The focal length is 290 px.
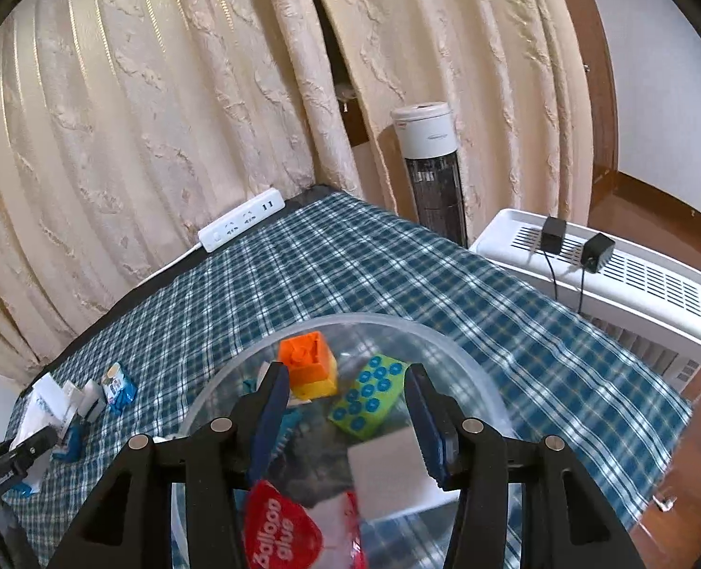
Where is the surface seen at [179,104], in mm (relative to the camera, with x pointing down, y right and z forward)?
(-335, -310, 392)

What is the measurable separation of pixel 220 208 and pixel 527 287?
547 mm

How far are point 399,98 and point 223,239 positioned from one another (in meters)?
0.489

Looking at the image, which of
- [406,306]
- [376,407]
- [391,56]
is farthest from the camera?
[391,56]

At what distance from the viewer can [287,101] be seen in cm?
47.9

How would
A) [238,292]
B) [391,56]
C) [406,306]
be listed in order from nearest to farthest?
[406,306]
[238,292]
[391,56]

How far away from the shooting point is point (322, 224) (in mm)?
448

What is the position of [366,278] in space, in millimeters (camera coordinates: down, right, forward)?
(-6, 17, 306)

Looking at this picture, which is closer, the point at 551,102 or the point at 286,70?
the point at 286,70

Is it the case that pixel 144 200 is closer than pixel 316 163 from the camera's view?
Yes

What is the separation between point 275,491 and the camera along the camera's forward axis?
0.136 metres

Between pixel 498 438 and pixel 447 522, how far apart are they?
0.333ft

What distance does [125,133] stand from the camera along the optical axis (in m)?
0.364

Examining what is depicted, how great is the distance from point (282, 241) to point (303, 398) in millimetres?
296

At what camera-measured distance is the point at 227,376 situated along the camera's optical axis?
214 mm

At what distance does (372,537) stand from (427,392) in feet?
0.367

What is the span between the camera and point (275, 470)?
17.1 centimetres

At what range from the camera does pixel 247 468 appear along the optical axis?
0.060 m

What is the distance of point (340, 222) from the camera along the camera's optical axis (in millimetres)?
429

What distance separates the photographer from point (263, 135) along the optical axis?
0.496 m

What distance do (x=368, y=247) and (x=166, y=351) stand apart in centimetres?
29.4

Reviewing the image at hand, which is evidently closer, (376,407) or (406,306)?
(376,407)

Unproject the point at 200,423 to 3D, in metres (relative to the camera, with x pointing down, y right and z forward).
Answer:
(0.108, -0.117, 0.187)
